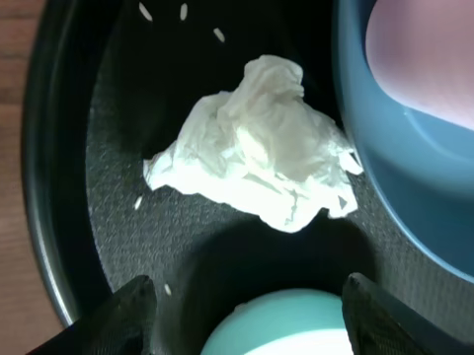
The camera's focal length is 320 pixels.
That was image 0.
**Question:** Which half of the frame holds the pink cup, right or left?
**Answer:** Right

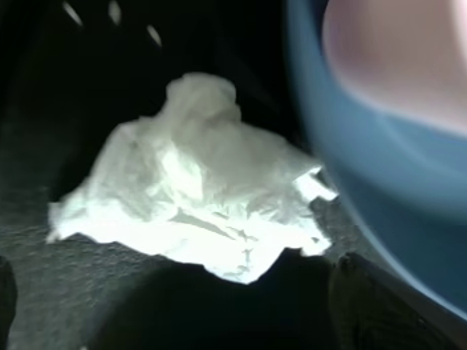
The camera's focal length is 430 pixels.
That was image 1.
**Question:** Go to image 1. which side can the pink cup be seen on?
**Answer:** Right

